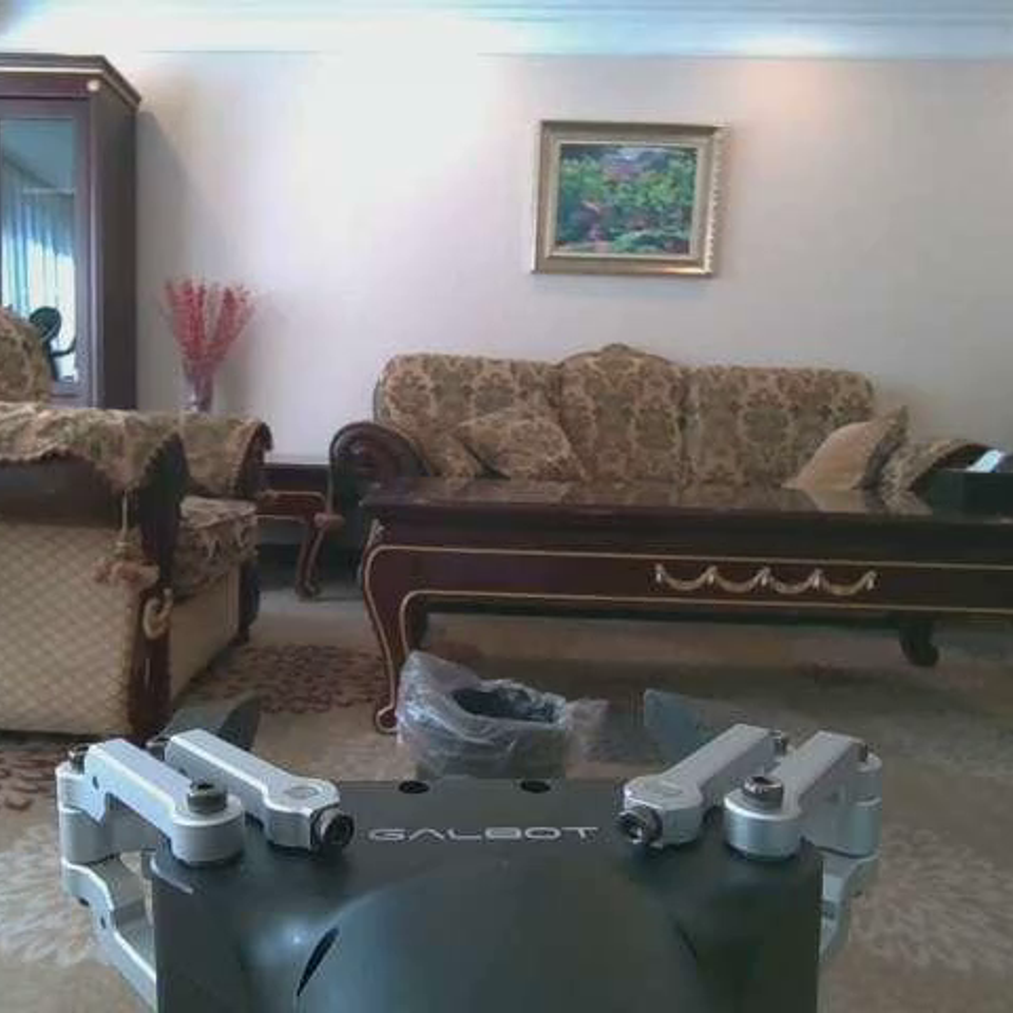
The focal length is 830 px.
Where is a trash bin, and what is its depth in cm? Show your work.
Pixel: (486, 727)
Opposite edges: (398, 707), (569, 754)
Span in the image = √((569 - 398)² + (754 - 707)²) = 177 px
Real span ≈ 23.7 cm
Depth = focal length × real span / span in the image = 830 × 23.7 / 177 = 111.1 cm
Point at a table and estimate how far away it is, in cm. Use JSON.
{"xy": [727, 553], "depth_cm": 171.5}
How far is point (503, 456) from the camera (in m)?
3.193
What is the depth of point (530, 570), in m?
1.738
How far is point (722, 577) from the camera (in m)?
1.725
